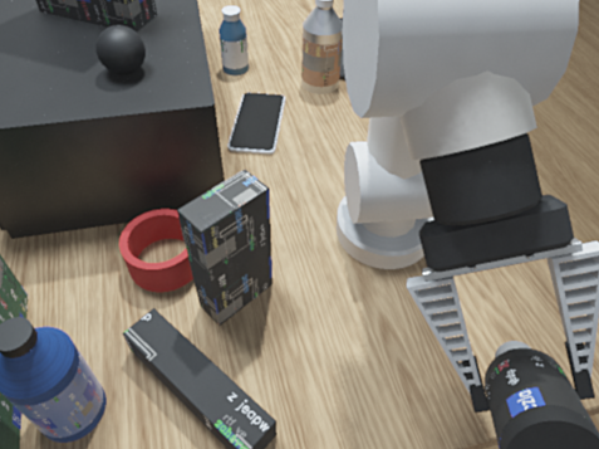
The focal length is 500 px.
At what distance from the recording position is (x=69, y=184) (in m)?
0.623

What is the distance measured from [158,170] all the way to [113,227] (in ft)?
0.383

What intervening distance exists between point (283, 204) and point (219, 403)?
30.9 centimetres

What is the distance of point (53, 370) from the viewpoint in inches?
16.89

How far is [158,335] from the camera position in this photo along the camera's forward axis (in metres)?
0.540

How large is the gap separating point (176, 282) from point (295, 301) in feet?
0.482

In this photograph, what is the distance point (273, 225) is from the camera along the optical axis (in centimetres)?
69.5

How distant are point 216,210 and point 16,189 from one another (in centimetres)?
29.7

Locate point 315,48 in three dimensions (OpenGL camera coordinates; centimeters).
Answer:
(2.7, 29.4, -83.5)

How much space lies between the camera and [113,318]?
59.6 centimetres

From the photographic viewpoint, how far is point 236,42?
0.884 meters

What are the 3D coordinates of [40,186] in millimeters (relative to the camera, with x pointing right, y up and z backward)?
(-317, 46, -616)

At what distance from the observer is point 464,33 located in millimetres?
255

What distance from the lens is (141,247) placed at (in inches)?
25.86

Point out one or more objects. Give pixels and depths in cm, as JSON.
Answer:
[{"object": "box", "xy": [229, 244], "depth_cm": 50.8}, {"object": "bottle", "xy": [545, 432], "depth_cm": 27.2}]
